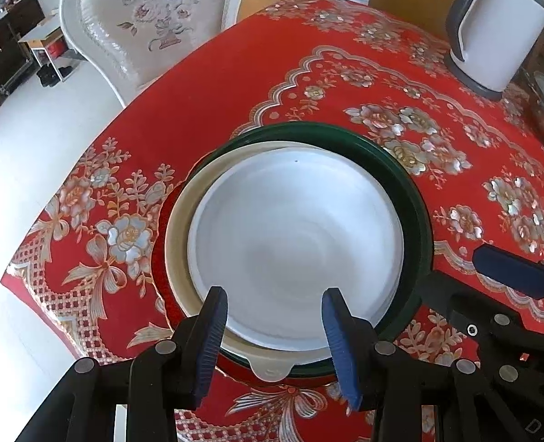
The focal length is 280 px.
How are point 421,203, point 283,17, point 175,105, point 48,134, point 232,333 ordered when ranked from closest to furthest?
point 232,333
point 421,203
point 175,105
point 283,17
point 48,134

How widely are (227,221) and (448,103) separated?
38.9 centimetres

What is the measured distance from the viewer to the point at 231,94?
1.094 feet

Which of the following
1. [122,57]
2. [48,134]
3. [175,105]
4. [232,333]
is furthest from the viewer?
[48,134]

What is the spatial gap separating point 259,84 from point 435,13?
0.830 m

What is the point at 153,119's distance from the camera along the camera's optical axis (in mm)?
317

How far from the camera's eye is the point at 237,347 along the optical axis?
0.464 ft

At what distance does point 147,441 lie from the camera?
0.142ft

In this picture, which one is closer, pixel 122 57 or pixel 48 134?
pixel 122 57

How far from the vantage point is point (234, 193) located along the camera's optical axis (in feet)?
0.625

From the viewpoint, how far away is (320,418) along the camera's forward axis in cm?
18.4

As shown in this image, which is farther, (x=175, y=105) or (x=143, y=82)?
(x=143, y=82)

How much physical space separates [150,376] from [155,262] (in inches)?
5.39

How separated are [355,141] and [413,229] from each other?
0.078 m

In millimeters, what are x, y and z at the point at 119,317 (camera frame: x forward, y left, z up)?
(216, 138, -86)

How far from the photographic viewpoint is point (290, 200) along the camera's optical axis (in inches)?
8.06

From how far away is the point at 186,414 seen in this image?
18.3 cm

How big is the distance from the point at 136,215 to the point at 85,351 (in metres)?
0.145

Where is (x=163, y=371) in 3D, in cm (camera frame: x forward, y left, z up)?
(6.8, 3.1, -4.3)

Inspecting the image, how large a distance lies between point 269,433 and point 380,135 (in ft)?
1.079

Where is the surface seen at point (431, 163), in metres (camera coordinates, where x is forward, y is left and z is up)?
(0.293, -0.191, 0.071)

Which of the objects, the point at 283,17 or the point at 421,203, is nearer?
the point at 421,203

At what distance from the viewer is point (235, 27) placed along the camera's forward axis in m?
0.423
